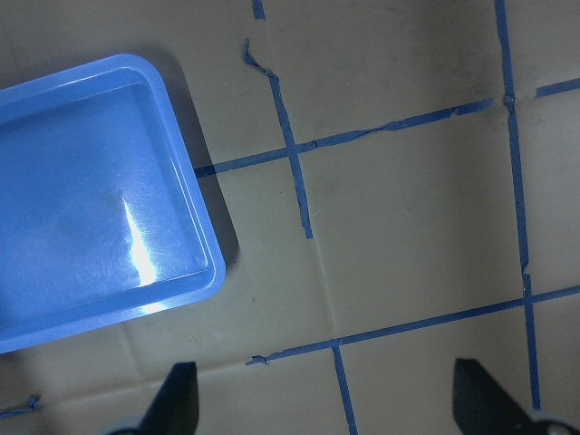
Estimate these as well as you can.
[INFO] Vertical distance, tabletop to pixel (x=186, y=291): 3 centimeters
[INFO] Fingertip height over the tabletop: 32 centimeters
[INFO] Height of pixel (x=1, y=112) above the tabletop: 2 centimeters
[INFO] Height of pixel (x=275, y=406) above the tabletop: 0 centimeters
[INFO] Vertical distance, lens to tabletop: 46 centimeters
